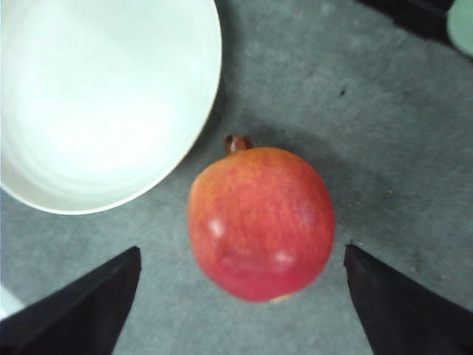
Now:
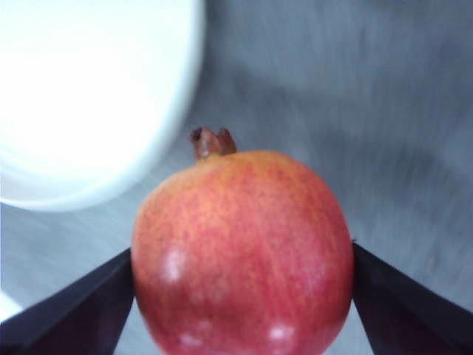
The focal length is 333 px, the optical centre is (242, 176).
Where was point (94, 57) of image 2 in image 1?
[133, 100]
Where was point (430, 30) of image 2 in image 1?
[389, 79]
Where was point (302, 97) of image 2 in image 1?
[294, 129]
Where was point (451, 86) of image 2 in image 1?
[408, 120]
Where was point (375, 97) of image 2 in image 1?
[350, 129]
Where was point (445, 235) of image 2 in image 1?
[416, 242]
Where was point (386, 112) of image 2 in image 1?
[359, 140]
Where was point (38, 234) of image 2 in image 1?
[66, 246]
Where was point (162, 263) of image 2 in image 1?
moved
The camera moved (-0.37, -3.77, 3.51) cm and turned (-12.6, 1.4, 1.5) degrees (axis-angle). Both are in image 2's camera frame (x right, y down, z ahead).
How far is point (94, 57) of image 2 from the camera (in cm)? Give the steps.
In image 1: (133, 100)
Lens distortion: small
Corrected for the turn = (133, 100) rotated by (12.6, -1.4, -1.5) degrees = (112, 20)
Shift in y = 20 - 57 = -37 px
Pixels from centre = 20 - 176 = -156 px
Depth = (focal length × move down - pixels from centre × move ahead) / shift = (333 × (-3.77) - (-156) × 3.51) / (-37) = (-1255.41 - (-547.56)) / (-37) = -707.85 / (-37) = 19.1 cm
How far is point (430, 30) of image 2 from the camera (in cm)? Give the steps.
In image 1: (389, 79)
Lens distortion: small
Corrected for the turn = (389, 79) rotated by (12.6, -1.4, -1.5) degrees = (389, -10)
Shift in x = 389 - 430 = -41 px
Pixels from centre = 389 - 242 = 147 px
Depth = (focal length × move right - pixels from centre × move ahead) / shift = (333 × (-0.37) - 147 × 3.51) / (-41) = (-123.21 - 515.97) / (-41) = -639.18 / (-41) = 15.6 cm
